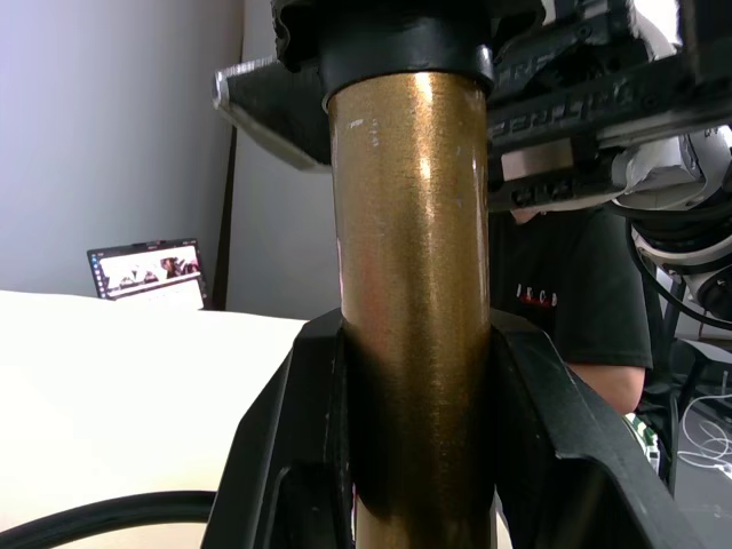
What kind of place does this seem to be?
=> It looks like an indoor workspace or lab with a pale table, plain walls and robotic equipment.
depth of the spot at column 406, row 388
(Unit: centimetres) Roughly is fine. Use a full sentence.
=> Relative to the camera, the spot at column 406, row 388 sits at a depth of 7 centimetres.
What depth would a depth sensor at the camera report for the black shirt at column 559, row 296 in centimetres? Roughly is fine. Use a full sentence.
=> The black shirt at column 559, row 296 sits 74 centimetres from the camera.
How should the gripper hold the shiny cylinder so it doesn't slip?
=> Grip it firmly and evenly around its sides.
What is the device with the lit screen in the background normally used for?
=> It looks like a laptop, which is normally used for computing tasks such as browsing, working or watching videos.
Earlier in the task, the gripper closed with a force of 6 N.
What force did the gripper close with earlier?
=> 6 N
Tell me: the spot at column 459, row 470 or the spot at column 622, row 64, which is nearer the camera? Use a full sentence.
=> Between the spot at column 622, row 64 and the spot at column 459, row 470, the nearer to the camera turns out to be the spot at column 459, row 470.
